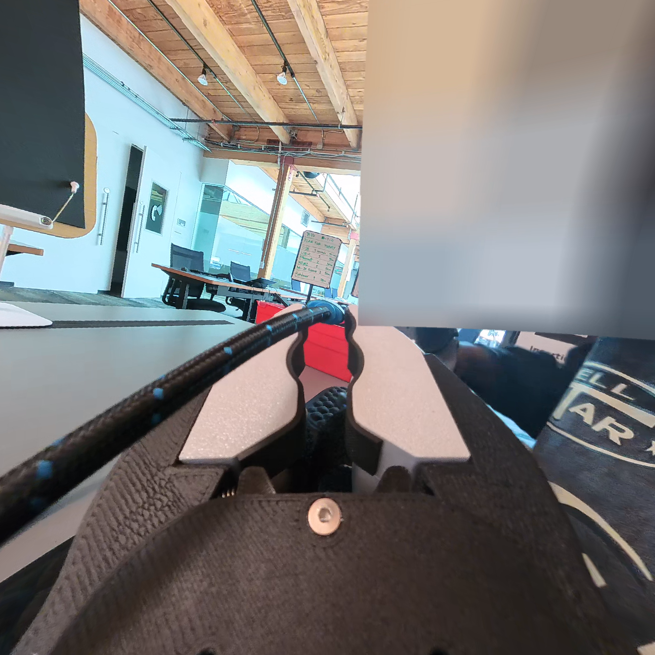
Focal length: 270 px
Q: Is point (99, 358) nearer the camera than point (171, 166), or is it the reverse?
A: Looks like point (99, 358).
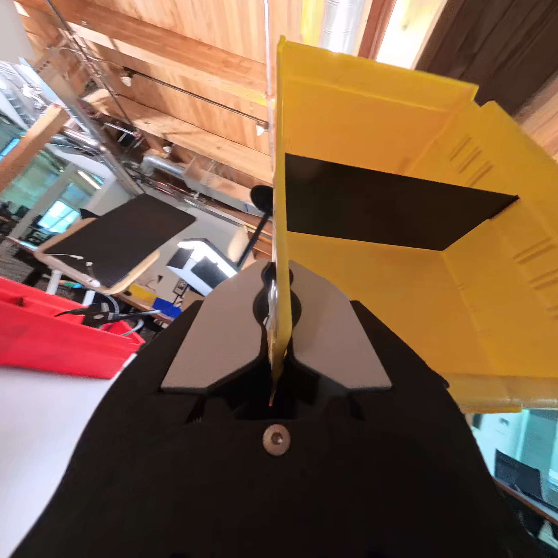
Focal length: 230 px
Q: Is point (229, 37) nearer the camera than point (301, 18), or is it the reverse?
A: Looks like point (301, 18).
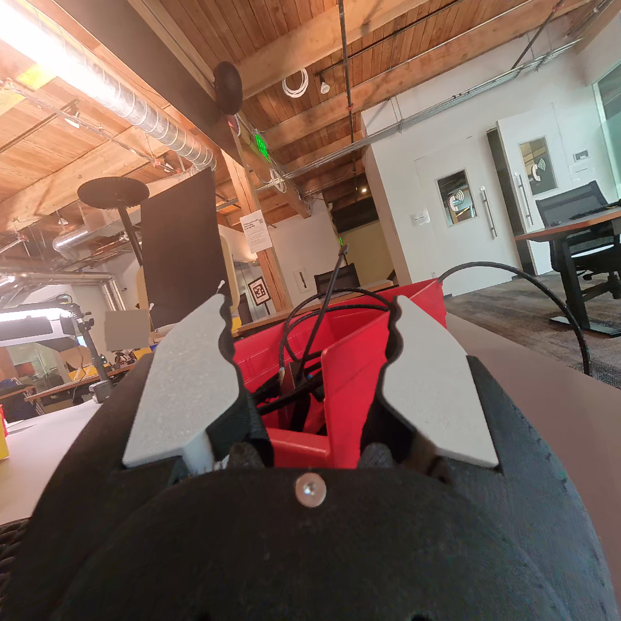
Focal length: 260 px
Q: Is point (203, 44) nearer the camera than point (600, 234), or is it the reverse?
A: Looks like point (600, 234).
